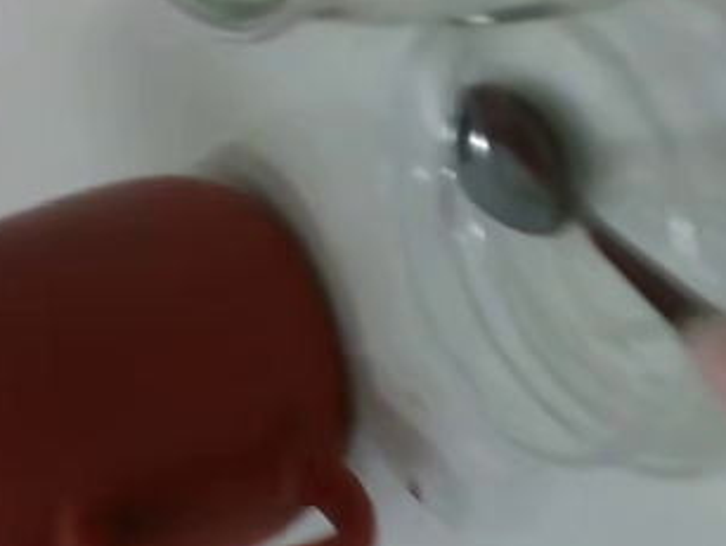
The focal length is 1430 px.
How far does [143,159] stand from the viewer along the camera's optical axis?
0.393m

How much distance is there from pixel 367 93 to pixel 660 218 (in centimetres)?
8.4

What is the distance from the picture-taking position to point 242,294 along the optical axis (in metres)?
0.310

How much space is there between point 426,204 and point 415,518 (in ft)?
0.261

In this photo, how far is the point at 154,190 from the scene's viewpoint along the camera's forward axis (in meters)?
0.328

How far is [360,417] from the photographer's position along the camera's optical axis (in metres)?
0.329

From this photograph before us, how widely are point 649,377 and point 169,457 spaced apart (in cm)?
10.5

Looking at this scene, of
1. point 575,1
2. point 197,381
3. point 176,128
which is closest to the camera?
point 575,1

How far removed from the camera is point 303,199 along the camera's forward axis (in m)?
0.324

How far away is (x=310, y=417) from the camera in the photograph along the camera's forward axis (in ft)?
1.026

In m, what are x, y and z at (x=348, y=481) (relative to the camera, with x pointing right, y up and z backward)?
(-0.003, -0.044, -0.303)

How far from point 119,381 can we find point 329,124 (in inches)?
2.72

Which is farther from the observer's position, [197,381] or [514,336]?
[197,381]

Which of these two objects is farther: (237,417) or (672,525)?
(237,417)

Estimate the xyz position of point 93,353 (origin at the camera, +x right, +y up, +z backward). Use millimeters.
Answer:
(-54, -16, -292)

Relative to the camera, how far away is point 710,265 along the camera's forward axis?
219mm

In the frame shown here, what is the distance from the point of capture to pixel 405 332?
0.994 feet

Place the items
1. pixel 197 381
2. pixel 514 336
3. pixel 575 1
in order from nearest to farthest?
pixel 575 1 < pixel 514 336 < pixel 197 381

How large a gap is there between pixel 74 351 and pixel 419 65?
89 mm

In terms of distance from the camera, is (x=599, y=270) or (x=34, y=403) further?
(x=34, y=403)

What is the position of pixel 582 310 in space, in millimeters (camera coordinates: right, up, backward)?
(38, -7, -249)

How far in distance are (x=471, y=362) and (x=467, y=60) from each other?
0.202ft

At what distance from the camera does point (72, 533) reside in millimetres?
286
